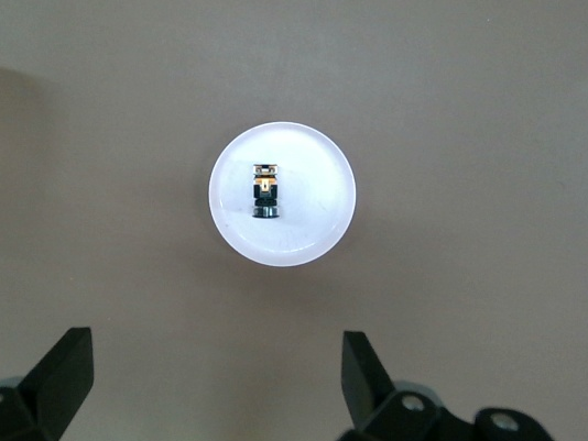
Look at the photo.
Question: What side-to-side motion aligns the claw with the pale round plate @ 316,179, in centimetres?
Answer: Maybe 10.1 cm to the right.

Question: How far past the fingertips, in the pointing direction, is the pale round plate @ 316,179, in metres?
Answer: 0.388 m ahead.

